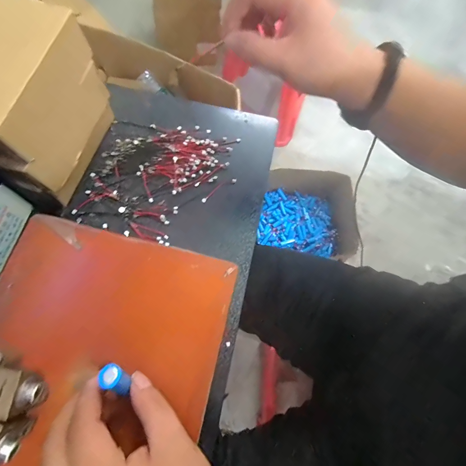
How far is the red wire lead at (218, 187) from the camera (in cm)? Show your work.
Edge pixels: (200, 201), (235, 178)
Actual size ≈ 6.1 cm
Size in the image = √((235 − 200)² + (201 − 178)²) = 42 px
Focal length ≈ 290 px
Depth = focal length × actual size ÷ size in the image = 290 × 6.1 ÷ 42 = 42.1 cm
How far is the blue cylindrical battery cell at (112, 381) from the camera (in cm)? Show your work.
Edge pixels: (97, 379), (131, 379)
Actual size ≈ 2.4 cm
Size in the image = 131 − 97 = 34 px
Depth = focal length × actual size ÷ size in the image = 290 × 2.4 ÷ 34 = 20.5 cm
